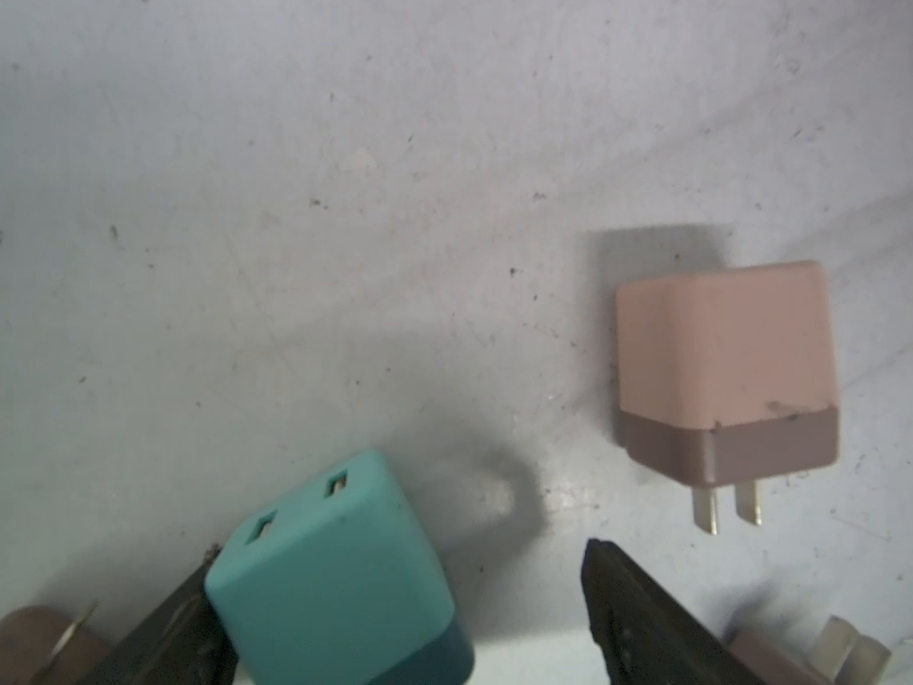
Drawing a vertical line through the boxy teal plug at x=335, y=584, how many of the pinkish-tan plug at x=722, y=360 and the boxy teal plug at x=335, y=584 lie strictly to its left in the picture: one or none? none
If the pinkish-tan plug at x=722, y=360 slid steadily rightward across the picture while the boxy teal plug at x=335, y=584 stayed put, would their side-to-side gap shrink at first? no
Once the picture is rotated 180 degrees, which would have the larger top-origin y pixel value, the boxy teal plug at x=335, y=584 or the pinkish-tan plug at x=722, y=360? the pinkish-tan plug
